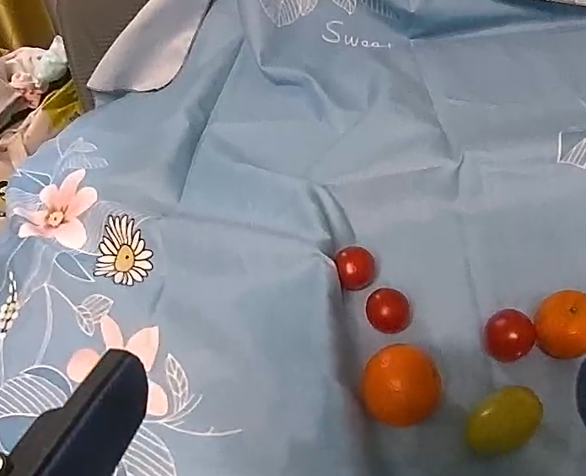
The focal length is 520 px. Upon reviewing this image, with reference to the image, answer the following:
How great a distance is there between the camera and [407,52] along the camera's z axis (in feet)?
1.83

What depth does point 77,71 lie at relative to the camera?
645 millimetres

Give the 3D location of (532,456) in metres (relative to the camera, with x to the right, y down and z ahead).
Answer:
(0.126, 0.122, 0.242)

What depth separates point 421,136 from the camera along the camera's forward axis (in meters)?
0.40

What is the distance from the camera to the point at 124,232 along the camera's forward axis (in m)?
0.41

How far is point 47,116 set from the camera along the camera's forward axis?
641mm

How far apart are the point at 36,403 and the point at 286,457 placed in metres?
0.19

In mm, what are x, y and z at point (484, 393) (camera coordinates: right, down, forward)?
(109, 92, 277)

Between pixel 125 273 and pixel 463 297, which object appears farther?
pixel 125 273

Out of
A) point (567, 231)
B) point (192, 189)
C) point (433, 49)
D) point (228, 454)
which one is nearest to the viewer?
point (228, 454)

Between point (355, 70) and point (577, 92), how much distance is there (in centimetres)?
23.6

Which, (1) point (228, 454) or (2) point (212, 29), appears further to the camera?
(2) point (212, 29)

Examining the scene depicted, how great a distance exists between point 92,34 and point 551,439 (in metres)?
0.67

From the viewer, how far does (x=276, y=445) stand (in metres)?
0.28

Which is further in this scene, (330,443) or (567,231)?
(567,231)

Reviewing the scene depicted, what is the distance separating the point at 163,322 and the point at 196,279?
42mm

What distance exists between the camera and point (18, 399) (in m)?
0.33

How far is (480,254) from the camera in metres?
0.35

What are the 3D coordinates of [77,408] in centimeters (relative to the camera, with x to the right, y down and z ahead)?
(-4.2, 3.2, 8.9)

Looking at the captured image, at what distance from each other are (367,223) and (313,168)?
7.5 cm

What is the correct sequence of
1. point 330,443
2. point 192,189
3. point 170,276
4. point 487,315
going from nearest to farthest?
1. point 330,443
2. point 487,315
3. point 170,276
4. point 192,189

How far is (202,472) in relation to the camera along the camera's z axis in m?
0.28

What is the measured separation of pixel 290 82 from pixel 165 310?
0.28 metres
